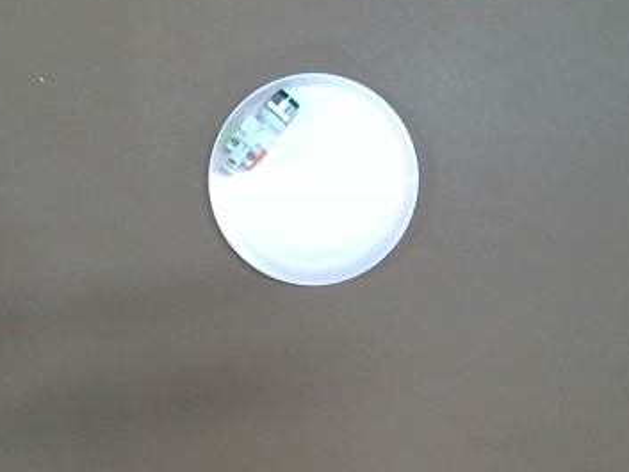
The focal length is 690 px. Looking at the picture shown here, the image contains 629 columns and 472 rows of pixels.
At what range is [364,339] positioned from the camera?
0.642 m

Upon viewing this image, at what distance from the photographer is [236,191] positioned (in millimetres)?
621

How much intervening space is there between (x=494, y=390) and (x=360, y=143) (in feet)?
0.866

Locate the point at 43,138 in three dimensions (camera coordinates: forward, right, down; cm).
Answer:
(62.0, -24.5, -8.8)

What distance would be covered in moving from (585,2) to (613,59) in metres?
0.055

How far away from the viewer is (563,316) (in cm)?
64.4

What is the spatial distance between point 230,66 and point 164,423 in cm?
33.6

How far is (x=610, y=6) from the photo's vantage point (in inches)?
24.49

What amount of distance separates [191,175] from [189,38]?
0.392 ft

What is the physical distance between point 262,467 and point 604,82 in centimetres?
47.2

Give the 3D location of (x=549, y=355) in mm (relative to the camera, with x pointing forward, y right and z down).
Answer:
(647, 220, 113)

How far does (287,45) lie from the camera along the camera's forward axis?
2.030 ft

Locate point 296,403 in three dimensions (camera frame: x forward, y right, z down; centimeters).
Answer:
(64.6, -1.7, 15.9)

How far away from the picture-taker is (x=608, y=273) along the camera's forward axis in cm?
64.2

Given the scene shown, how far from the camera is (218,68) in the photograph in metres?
0.619

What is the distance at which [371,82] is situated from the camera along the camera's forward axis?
2.045 ft

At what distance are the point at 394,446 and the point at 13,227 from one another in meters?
0.413

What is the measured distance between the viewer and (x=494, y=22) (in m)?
0.621
